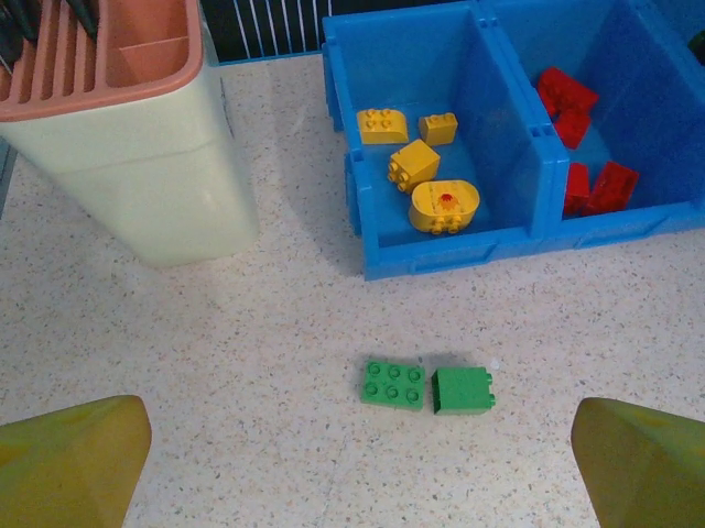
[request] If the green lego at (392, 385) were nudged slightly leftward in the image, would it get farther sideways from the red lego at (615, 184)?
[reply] Yes
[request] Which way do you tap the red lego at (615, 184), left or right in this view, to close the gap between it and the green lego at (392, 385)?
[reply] Left
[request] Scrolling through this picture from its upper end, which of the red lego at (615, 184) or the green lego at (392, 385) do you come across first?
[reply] The red lego
